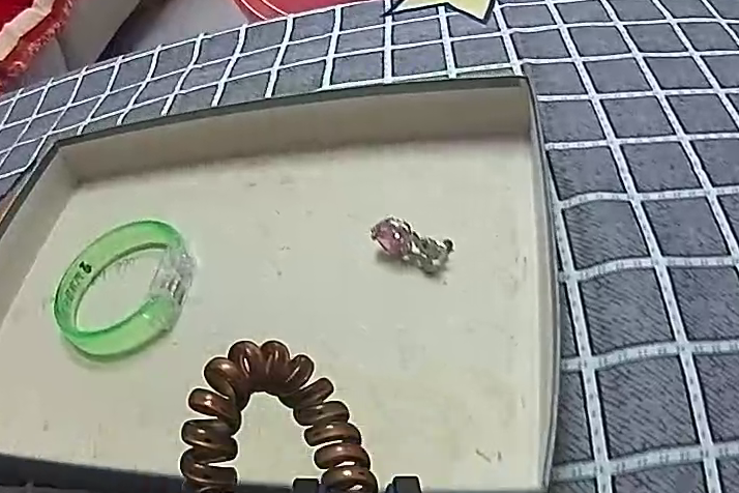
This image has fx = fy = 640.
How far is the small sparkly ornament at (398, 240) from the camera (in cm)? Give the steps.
Physical size ~ 3.5 cm
Endpoints: (371, 229), (447, 261)
Size in the image = sqrt((447 - 371)**2 + (261 - 229)**2) = 82 px
Distance from the camera = focal length * physical size / size in the image = 640 * 3.5 / 82 = 27.3 cm
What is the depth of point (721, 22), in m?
0.339
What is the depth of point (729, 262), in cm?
23.4
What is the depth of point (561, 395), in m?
0.221
